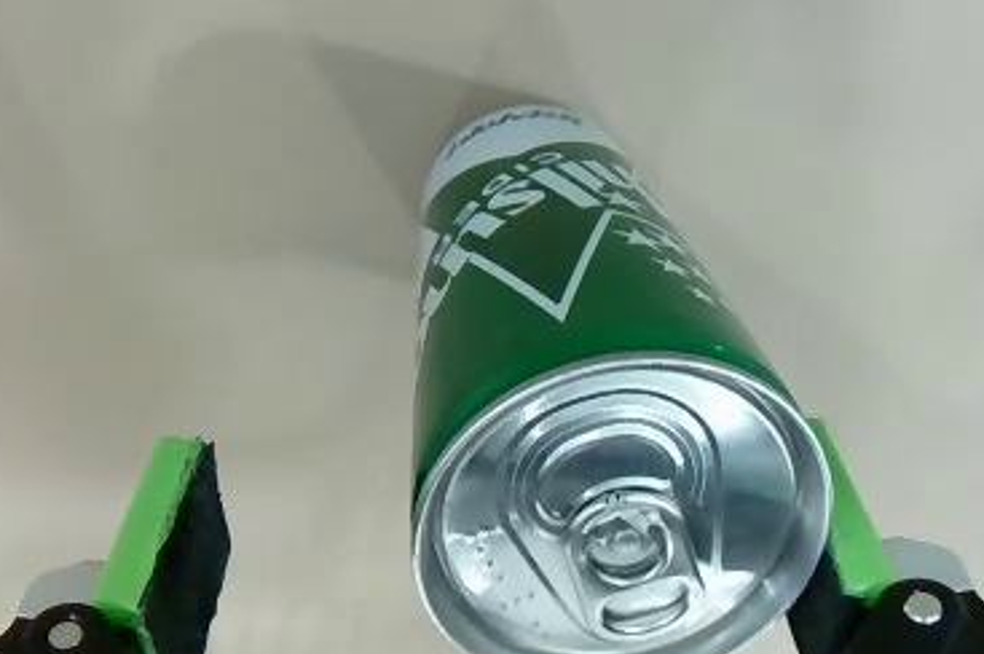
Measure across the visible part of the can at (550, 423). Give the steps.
Actual span ~ 4.7 cm
Endpoints: (410, 523), (723, 301)
Span in pixels = sqrt((723 - 410)**2 + (523 - 301)**2) = 384 px
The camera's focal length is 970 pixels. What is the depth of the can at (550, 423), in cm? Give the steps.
Distance = focal length * actual span / span in pixels = 970 * 4.7 / 384 = 11.9 cm
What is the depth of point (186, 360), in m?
0.24
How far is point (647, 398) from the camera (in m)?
0.11
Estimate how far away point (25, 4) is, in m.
0.21
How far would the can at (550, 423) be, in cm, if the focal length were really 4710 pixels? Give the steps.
Distance = focal length * actual span / span in pixels = 4710 * 4.7 / 384 = 57.6 cm
